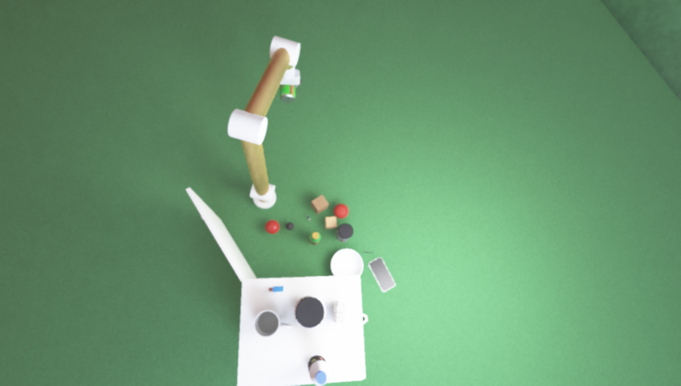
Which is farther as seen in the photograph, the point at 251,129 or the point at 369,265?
the point at 369,265

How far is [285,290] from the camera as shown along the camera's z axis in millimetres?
1054

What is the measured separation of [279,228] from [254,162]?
0.503 m

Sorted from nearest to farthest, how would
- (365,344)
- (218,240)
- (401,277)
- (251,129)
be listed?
(251,129), (218,240), (365,344), (401,277)

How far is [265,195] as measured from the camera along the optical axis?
1500 millimetres

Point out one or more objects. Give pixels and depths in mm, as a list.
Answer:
- bottle (319, 370): 864 mm
- box (320, 204): 1594 mm
- jar (309, 312): 904 mm
- can (344, 232): 1539 mm

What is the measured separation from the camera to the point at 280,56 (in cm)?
115.6

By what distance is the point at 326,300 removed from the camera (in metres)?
1.062

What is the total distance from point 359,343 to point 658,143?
2.372 meters

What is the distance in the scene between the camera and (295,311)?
2.955 feet

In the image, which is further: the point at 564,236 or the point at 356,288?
the point at 564,236

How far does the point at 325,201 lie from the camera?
160.3 centimetres

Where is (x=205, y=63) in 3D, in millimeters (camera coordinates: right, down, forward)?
(-752, -721, 1829)

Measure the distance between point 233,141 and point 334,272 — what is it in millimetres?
850

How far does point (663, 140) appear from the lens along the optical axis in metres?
2.109

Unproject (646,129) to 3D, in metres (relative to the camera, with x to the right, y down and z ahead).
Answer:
(1.973, -0.411, 2.118)

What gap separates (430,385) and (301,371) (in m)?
0.802

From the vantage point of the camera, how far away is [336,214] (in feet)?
5.325
